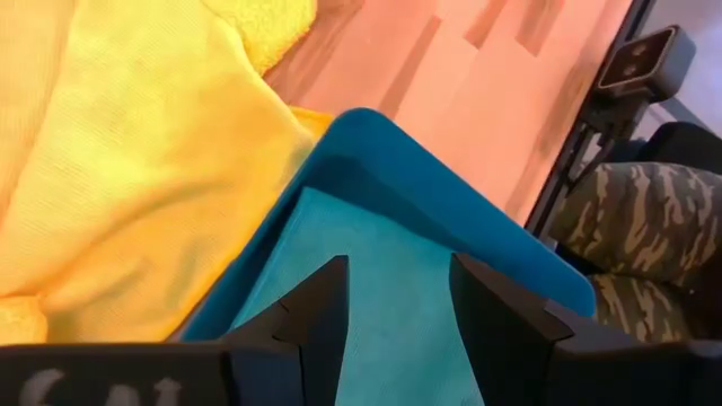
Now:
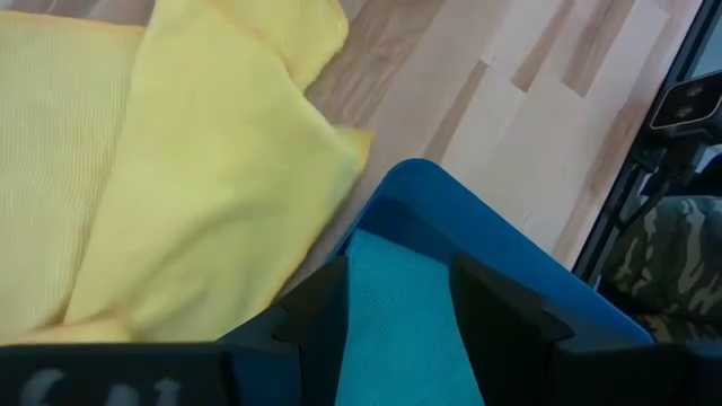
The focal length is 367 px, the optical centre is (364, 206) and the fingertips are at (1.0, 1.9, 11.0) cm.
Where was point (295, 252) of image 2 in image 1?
[243, 231]
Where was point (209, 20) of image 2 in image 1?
out of view
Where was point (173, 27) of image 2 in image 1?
out of view
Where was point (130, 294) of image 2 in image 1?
[50, 277]
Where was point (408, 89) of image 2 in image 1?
[361, 41]
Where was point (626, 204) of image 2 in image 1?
[575, 163]
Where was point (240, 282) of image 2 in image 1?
[180, 262]
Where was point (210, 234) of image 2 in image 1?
[146, 215]
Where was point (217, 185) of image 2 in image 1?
[156, 166]
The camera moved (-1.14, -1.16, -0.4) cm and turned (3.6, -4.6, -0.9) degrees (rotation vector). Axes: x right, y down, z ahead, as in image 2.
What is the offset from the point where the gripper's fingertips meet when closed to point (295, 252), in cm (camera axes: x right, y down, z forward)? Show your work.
Same point in image 1: (243, 231)
Lens distortion: small
Without the rotation = (243, 231) rotated by (-3.6, 4.6, 0.9) degrees = (274, 252)
Disparity in x = 274 − 295 = -21 px
Pixels from centre = 274 − 364 = -90 px
Depth = (focal length × move right − pixels from centre × move ahead) / disparity = (367 × (-1.14) − (-90) × (-0.4)) / (-21) = (-418.38 − 36) / (-21) = -454.38 / (-21) = 21.6 cm
Right of the camera = (x − centre x) × depth / focal length = (295 − 364) × 21.6 / 367 = -4.1 cm
Down from the camera = (y − centre y) × depth / focal length = (252 − 206) × 21.6 / 367 = 2.7 cm
Offset = (right, down, depth) − fingertips = (-4.1, 2.7, 21.6) − (1.0, 1.9, 11.0) = (-5.1, 0.8, 10.6) cm
Would closing now pinch that exact spot? no
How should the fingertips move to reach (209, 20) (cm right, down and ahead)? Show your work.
Same point in image 1: out of view, so can't triangulate
Estimated depth ≈ 21.6 cm
Right of the camera ≈ -9.3 cm
Down from the camera ≈ -11.1 cm
Offset = (right, down, depth) − fingertips = (-9.3, -11.1, 21.6) − (1.0, 1.9, 11.0) = (-10.3, -13.0, 10.6) cm
Would closing now pinch that exact spot? no
